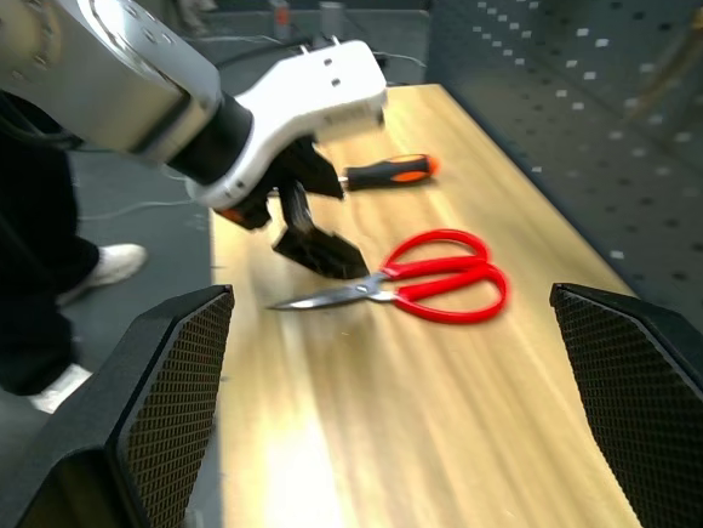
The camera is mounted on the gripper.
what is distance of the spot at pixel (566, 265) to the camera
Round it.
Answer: 0.35 meters
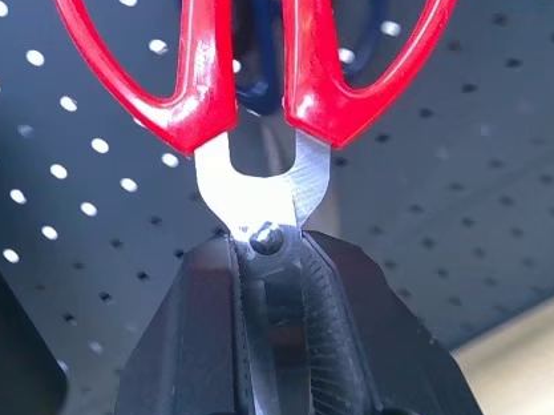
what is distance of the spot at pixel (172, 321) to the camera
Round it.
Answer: 0.07 meters
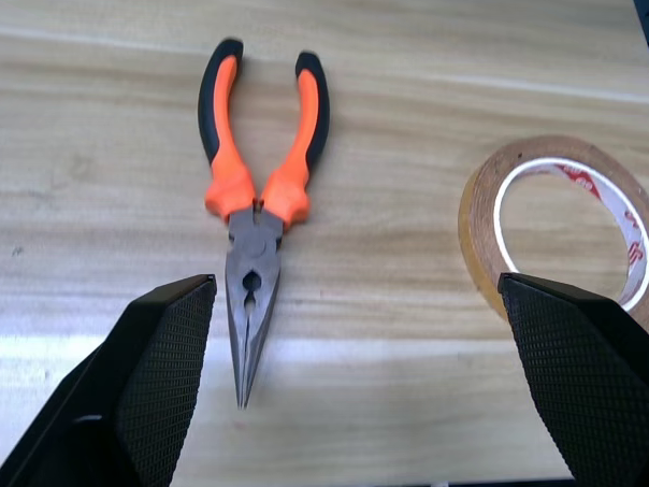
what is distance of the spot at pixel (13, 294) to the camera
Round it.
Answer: 0.16 meters
